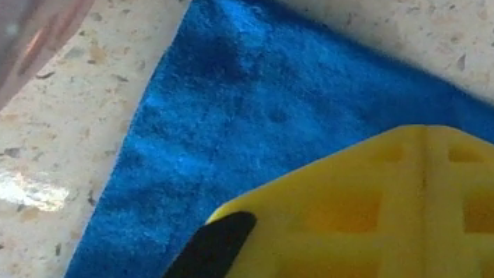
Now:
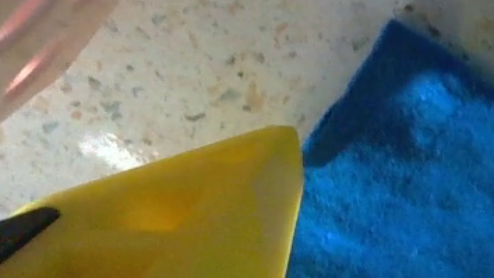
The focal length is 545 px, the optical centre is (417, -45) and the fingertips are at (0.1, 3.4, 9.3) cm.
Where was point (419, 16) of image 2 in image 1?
out of view
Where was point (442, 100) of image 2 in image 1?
[255, 28]
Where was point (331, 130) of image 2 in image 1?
[167, 69]
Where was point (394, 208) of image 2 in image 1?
[232, 127]
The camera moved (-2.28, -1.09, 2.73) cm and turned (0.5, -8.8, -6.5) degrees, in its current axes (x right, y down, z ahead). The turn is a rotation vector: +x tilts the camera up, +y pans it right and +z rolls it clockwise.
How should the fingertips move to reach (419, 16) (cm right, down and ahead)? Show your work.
Same point in image 1: out of view, so can't triangulate
Depth by eye ≈ 9.8 cm
Right of the camera = (x - centre x) × depth / focal length = (419 - 417) × 9.8 / 545 = 0.0 cm
Down from the camera = (y - centre y) × depth / focal length = (16 - (-45)) × 9.8 / 545 = 1.1 cm
Offset = (right, down, depth) - fingertips = (0.0, 1.1, 9.8) - (0.1, 3.4, 9.3) = (-0.1, -2.3, 0.5) cm
Would closing now pinch that exact spot? no
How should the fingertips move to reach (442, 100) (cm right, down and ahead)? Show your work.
Same point in image 1: (255, 28)
Lens distortion: small
Without the rotation = (255, 28) rotated by (-0.5, 8.8, 6.5) degrees = (335, 17)
Disparity in x = 335 - 442 = -107 px
Pixels from centre = 335 - 417 = -82 px
Depth = (focal length × move right - pixels from centre × move ahead) / disparity = (545 × (-2.28) - (-82) × 2.73) / (-107) = (-1242.6 - (-223.86)) / (-107) = -1018.74 / (-107) = 9.5 cm
Right of the camera = (x - centre x) × depth / focal length = (442 - 417) × 9.5 / 545 = 0.4 cm
Down from the camera = (y - centre y) × depth / focal length = (100 - (-45)) × 9.5 / 545 = 2.5 cm
Offset = (right, down, depth) - fingertips = (0.4, 2.5, 9.5) - (0.1, 3.4, 9.3) = (0.3, -0.9, 0.2) cm
Would closing now pinch that exact spot? maybe
